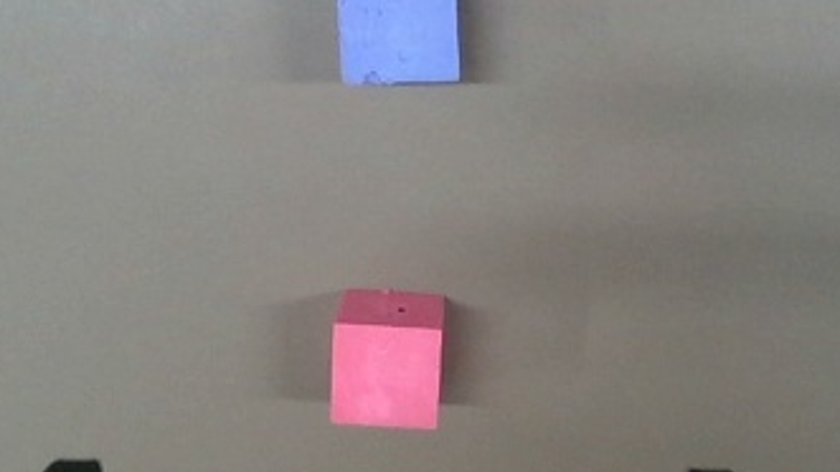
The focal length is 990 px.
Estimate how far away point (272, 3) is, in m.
0.57
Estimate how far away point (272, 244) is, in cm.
59.0
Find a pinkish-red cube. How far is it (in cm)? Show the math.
Location: (387, 361)
Edge pixels: (383, 428), (391, 291)
Apparent span = sqrt((391 - 383)^2 + (428 - 291)^2) = 137 px
True span: about 7.9 cm
Distance = focal length * true span / apparent span = 990 * 7.9 / 137 = 57.1 cm
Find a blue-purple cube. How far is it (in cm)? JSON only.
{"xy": [397, 26], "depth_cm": 50.9}
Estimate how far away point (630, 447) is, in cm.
61.4
